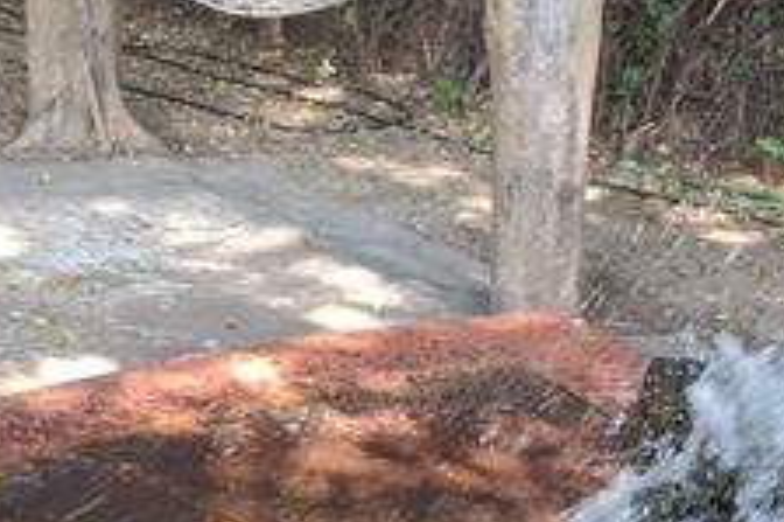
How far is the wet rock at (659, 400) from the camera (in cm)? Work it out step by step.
Edge pixels: (680, 356), (650, 456)
Actual span ≈ 17.9 cm
Span in the image = √((680 - 650)² + (456 - 356)²) = 104 px
Focal length ≈ 1810 px
Distance from the camera = focal length × actual span / span in the image = 1810 × 17.9 / 104 = 311.5 cm
